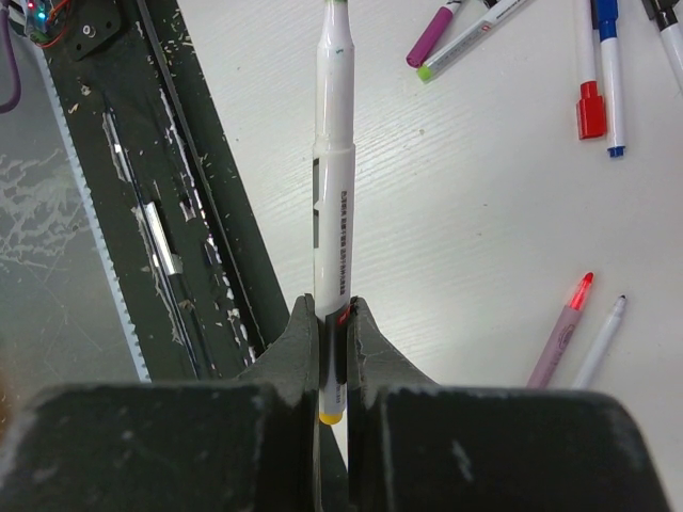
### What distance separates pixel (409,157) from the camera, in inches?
11.9

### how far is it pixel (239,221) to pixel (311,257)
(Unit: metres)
0.075

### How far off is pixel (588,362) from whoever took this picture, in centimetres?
26.6

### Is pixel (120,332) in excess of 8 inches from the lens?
Yes.

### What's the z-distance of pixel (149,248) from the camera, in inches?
14.9

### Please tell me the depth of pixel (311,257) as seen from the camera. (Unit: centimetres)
33.3

